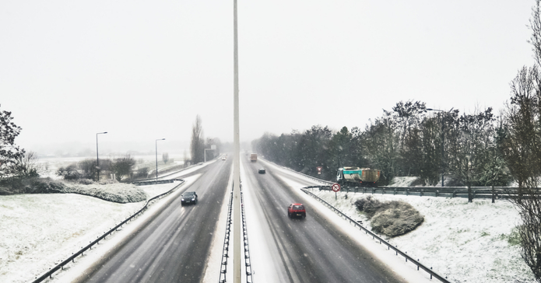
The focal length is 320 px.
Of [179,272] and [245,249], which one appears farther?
[245,249]

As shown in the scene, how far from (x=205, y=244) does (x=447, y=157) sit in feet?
101

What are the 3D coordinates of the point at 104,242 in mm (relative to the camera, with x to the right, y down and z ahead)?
(-11736, 7125, 20534)

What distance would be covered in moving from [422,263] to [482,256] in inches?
114

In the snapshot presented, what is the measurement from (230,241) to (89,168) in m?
46.5

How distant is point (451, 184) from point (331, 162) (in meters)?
28.0

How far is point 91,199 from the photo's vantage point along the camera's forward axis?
32.8m

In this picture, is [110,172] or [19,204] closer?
[19,204]

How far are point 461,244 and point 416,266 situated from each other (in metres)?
3.88

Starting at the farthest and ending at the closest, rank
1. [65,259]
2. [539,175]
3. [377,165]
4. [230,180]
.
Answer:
[230,180] > [377,165] > [65,259] > [539,175]

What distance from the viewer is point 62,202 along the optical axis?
29131mm

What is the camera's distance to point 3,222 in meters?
20.7

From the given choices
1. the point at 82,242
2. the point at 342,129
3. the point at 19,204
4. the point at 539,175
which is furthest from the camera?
the point at 342,129

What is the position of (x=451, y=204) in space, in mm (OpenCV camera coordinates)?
(13523, 4900, 26330)

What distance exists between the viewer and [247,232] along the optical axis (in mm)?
24075

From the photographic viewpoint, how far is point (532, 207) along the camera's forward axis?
13816 mm

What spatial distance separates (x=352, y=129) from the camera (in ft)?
221

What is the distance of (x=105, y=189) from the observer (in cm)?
3497

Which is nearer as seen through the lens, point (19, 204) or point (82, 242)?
point (82, 242)

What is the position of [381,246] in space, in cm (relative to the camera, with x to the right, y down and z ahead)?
(693, 691, 2170)

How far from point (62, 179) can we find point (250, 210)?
25826 millimetres

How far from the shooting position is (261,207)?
3467 centimetres

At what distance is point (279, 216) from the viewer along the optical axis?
3010cm
